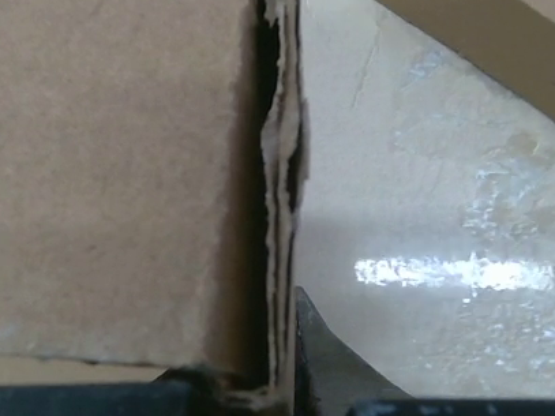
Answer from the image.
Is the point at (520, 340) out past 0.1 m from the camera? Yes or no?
yes

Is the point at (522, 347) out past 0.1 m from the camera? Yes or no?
yes

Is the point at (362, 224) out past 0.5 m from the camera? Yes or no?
no

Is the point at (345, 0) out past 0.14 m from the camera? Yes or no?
yes

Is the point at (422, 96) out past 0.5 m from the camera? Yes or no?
no

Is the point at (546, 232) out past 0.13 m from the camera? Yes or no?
yes

